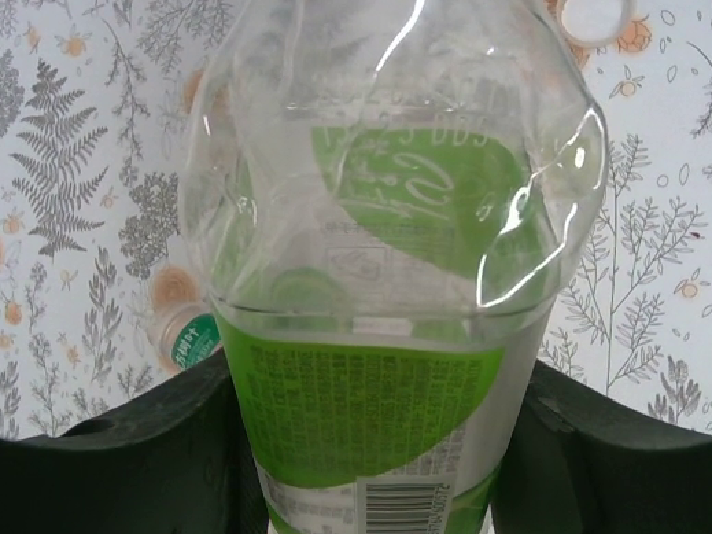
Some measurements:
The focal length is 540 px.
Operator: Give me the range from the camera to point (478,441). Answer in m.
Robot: About 0.088 m.
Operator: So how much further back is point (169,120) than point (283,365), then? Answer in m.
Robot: I'd say 0.321 m.
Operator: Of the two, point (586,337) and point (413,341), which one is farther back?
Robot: Point (586,337) is deeper.
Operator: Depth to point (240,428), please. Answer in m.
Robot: 0.103 m from the camera.
